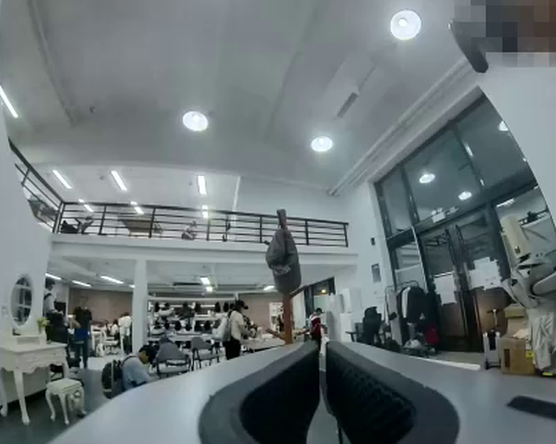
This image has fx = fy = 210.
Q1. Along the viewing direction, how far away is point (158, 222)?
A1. Approx. 444 cm

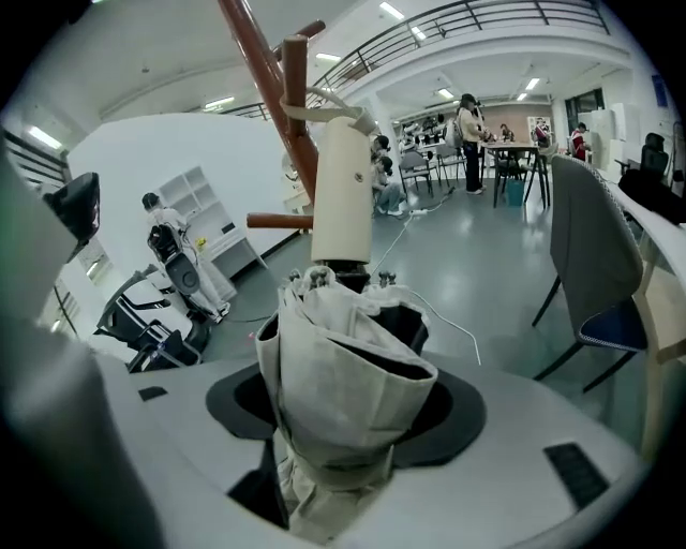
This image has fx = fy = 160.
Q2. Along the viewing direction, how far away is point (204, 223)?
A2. Approx. 186 cm

